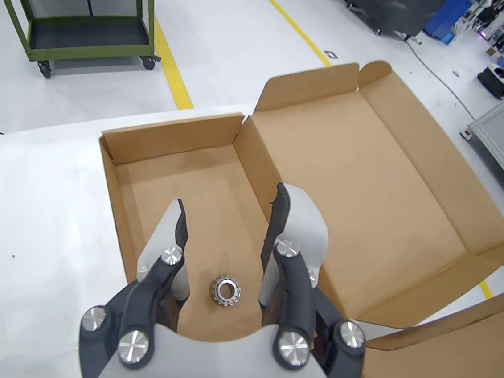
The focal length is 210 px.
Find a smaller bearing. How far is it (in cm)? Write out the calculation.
Position in the image: (225, 292)
Edges: (225, 276), (225, 306)
Span in pixels = 306 − 276 = 30 px
Actual span ≈ 3.6 cm
Depth = focal length × actual span / span in pixels = 210 × 3.6 / 30 = 25.2 cm
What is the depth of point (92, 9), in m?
1.188
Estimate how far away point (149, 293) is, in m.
0.074
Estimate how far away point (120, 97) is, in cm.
118.5
